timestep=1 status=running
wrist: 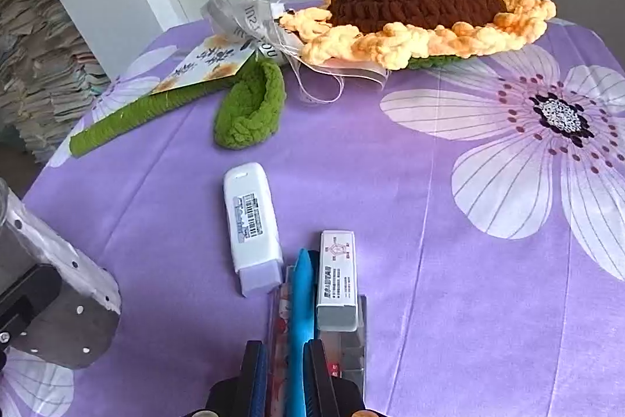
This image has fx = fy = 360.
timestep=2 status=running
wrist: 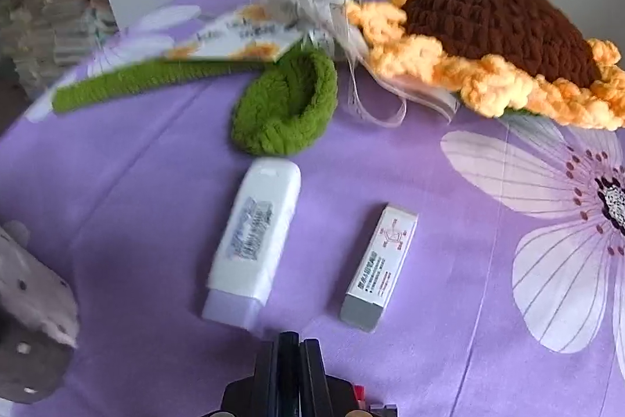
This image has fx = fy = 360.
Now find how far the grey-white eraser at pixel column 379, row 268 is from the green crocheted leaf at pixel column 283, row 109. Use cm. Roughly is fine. 10 cm
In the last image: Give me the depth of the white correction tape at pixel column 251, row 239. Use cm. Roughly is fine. 14 cm
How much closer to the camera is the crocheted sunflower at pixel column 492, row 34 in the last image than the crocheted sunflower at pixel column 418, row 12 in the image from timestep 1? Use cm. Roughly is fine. 4 cm
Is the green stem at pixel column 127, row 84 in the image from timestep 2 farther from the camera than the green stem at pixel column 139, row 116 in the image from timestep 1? no
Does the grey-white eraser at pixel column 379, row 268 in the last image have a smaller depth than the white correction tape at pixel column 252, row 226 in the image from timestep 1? yes
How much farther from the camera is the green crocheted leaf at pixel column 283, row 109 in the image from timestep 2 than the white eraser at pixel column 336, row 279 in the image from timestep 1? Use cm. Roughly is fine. 3 cm
